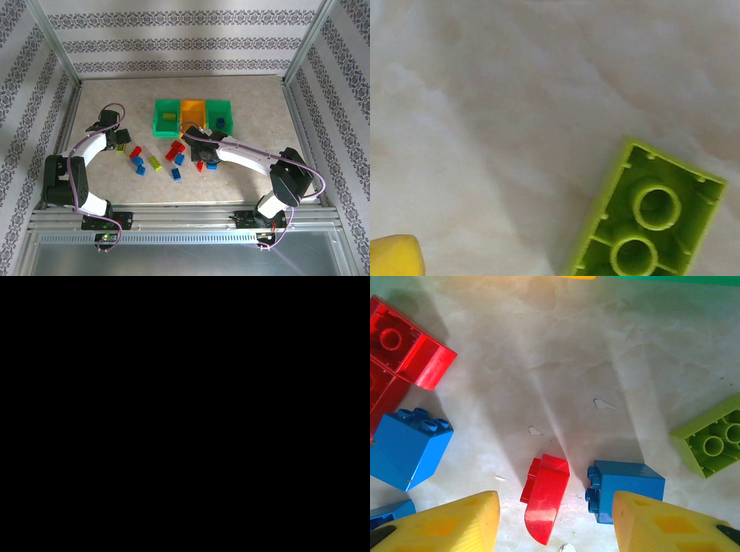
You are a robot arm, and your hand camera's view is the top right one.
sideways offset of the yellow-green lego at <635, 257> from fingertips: right: 0.4 inches
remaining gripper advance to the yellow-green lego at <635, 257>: 1.1 inches
